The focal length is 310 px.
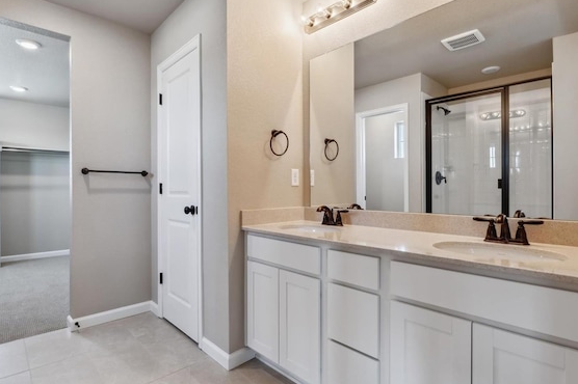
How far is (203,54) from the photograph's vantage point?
2.12 metres

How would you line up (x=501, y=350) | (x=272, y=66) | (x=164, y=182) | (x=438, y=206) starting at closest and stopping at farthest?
1. (x=501, y=350)
2. (x=438, y=206)
3. (x=272, y=66)
4. (x=164, y=182)

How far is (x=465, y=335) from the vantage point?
43.7 inches

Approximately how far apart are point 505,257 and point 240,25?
75.0 inches

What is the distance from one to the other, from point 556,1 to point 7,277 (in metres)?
5.57

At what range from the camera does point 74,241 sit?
239 cm

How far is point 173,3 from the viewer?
234 cm

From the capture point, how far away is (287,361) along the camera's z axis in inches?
68.2

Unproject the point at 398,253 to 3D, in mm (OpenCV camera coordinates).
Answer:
(434, 245, 1271)

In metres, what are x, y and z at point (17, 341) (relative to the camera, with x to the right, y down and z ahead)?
(-1.98, 1.09, 2.20)

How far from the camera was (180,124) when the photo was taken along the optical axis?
2400 mm

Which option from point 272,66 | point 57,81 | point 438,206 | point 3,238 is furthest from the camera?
point 3,238

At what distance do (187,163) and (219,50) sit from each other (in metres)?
0.83

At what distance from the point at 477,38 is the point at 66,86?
4.61 meters

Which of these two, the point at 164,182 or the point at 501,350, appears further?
the point at 164,182

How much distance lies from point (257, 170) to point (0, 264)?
458 centimetres

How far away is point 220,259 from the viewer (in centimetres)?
198

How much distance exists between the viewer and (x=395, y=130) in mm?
1939

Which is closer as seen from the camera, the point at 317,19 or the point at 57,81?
the point at 317,19

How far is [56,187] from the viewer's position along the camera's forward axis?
4.98 metres

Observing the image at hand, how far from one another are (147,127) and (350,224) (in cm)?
202

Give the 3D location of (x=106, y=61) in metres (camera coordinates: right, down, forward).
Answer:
(-1.53, -1.09, 2.56)

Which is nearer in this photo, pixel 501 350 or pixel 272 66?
pixel 501 350
